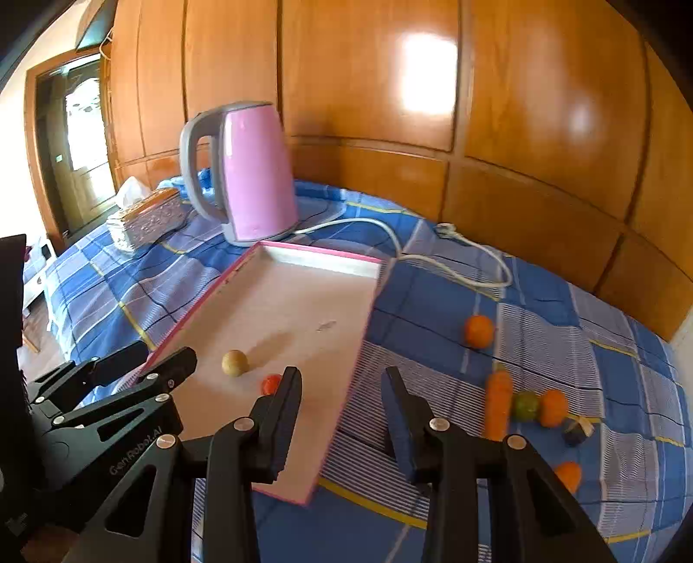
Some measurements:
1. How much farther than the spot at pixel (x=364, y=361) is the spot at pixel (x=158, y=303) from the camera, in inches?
around 2.0 in
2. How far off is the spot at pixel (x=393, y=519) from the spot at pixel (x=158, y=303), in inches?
around 14.8 in
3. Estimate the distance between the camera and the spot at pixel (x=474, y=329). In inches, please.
around 10.5 in
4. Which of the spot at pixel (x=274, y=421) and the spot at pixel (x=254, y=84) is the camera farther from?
the spot at pixel (x=254, y=84)
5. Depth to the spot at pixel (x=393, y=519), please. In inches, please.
around 5.7 in
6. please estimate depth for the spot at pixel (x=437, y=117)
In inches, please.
around 14.3 in
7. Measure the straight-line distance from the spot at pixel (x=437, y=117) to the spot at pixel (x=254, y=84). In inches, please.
around 16.7 in
